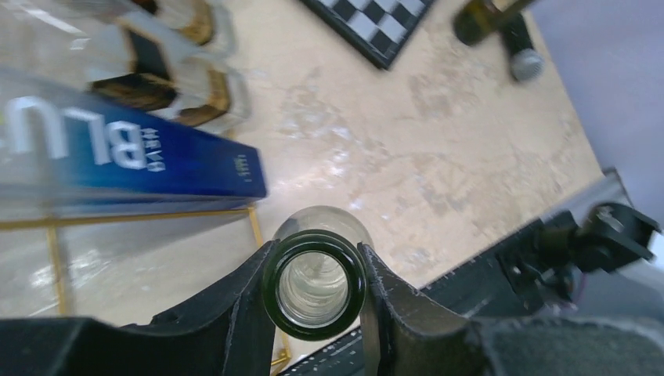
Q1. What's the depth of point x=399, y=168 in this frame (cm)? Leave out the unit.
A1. 48.9

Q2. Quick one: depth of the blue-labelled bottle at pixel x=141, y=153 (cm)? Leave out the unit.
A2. 21.3

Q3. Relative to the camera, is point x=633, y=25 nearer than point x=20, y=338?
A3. No

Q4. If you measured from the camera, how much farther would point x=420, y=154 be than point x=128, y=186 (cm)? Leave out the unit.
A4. 31.0

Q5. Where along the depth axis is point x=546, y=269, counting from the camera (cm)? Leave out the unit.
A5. 53.5

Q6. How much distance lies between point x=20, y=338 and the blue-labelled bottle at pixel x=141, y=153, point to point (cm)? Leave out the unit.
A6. 20.8

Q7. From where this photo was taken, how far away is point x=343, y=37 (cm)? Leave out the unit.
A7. 49.4

